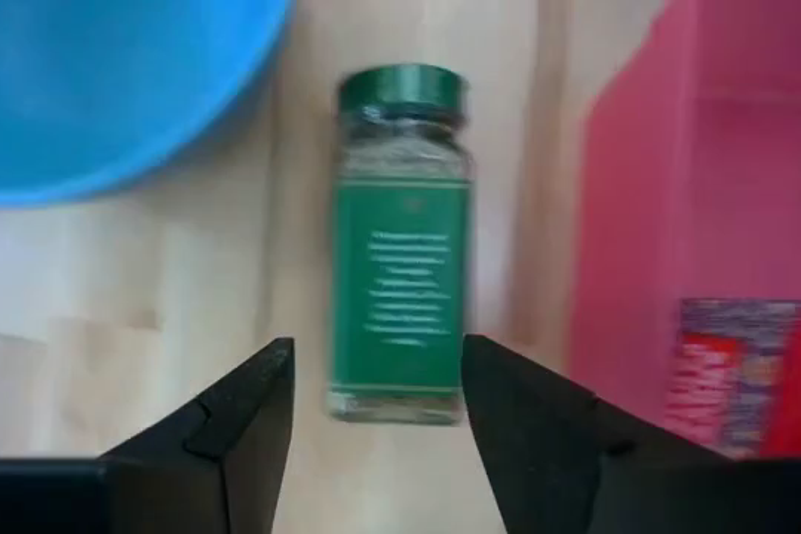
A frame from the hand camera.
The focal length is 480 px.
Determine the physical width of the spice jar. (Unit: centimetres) about 3.9 cm
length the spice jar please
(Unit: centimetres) about 10.4 cm
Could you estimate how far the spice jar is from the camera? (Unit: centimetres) about 13.7 cm
